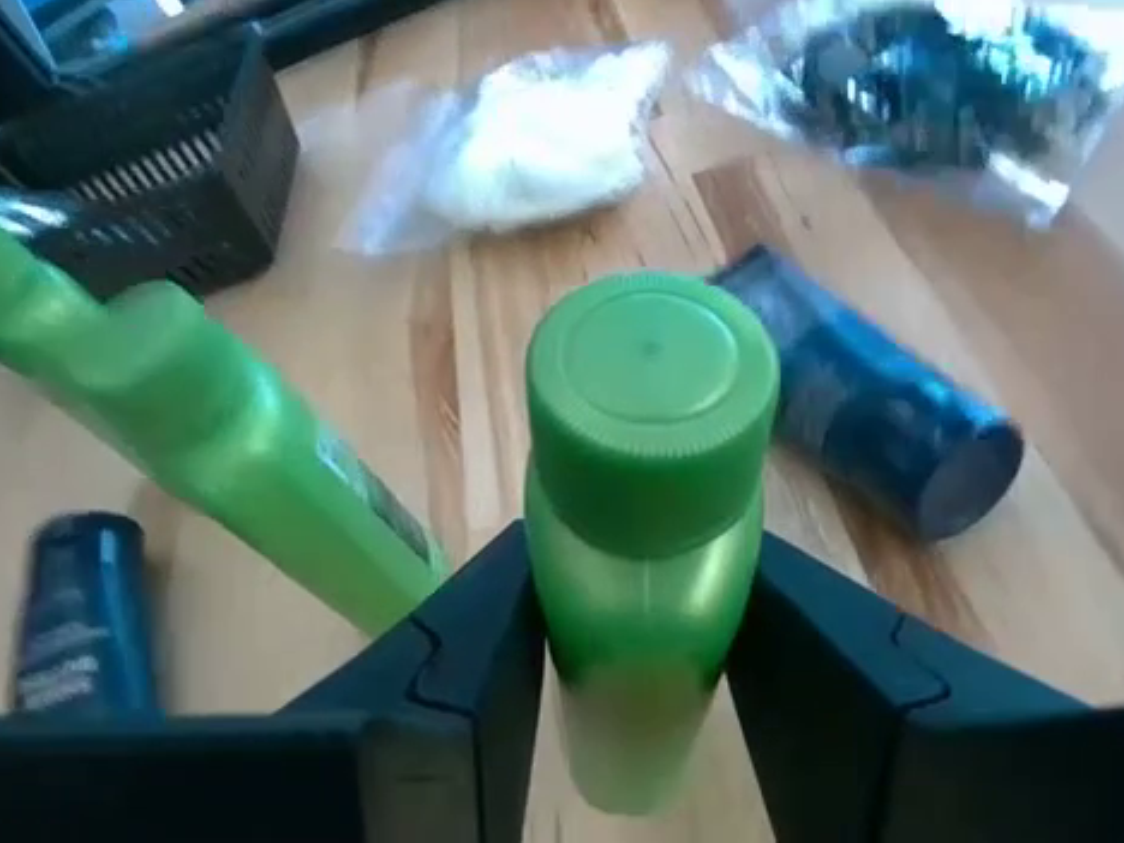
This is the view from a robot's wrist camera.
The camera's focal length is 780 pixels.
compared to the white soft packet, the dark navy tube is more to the right in this shot.
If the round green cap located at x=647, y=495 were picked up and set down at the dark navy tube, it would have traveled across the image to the right.
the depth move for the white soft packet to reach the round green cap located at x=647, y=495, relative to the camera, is closer
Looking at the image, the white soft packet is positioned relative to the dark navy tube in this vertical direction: up.
